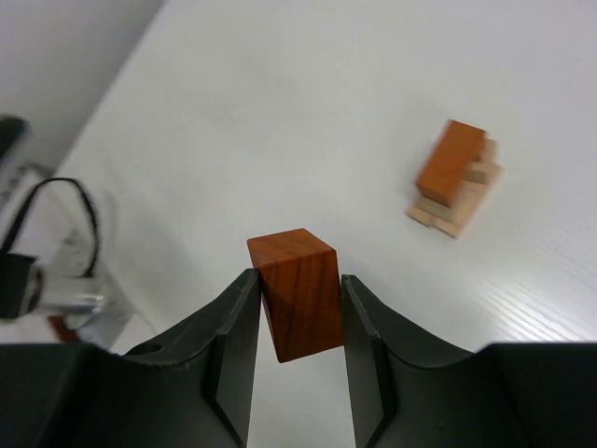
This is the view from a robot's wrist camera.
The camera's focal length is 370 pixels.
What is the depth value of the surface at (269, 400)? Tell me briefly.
About 0.379 m.
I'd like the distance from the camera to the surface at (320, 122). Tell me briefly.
0.428 m, roughly.
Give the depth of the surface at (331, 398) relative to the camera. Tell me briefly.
Depth: 0.353 m.
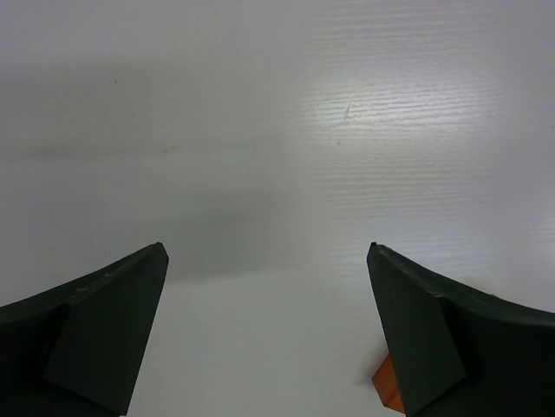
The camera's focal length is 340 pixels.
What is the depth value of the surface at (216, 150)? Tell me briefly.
About 0.229 m.
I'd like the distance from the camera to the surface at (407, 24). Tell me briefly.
0.216 m, roughly.
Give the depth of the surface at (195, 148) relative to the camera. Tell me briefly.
Depth: 0.227 m.
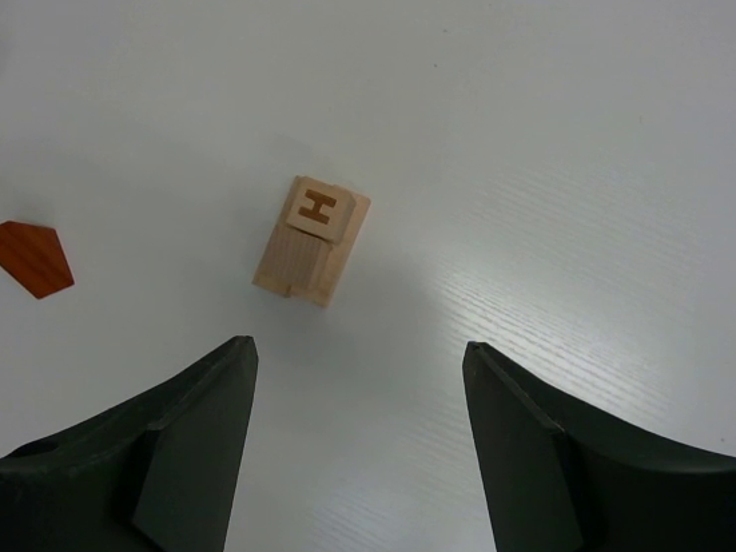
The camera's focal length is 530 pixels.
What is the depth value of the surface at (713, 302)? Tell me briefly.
About 0.321 m.
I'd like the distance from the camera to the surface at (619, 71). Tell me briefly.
0.330 m, roughly.
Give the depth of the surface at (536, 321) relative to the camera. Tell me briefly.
Depth: 0.329 m.
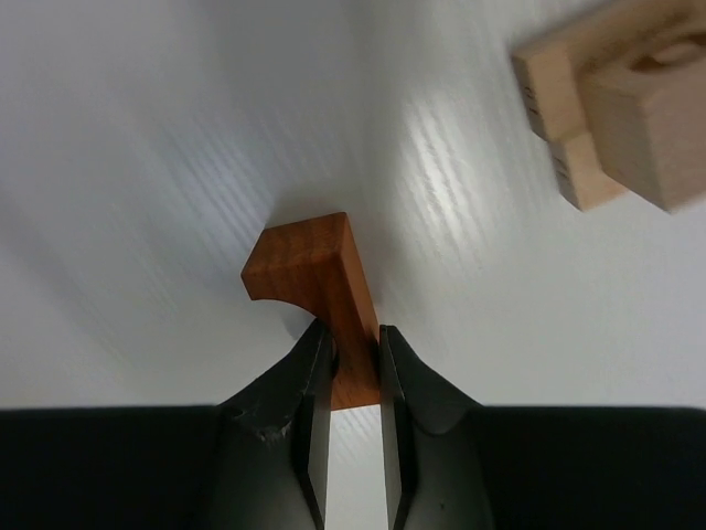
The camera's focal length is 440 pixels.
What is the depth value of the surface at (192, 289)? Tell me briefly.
About 0.158 m.
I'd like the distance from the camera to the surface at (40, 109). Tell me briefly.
0.125 m, roughly.
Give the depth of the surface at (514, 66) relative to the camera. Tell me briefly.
Depth: 0.120 m.
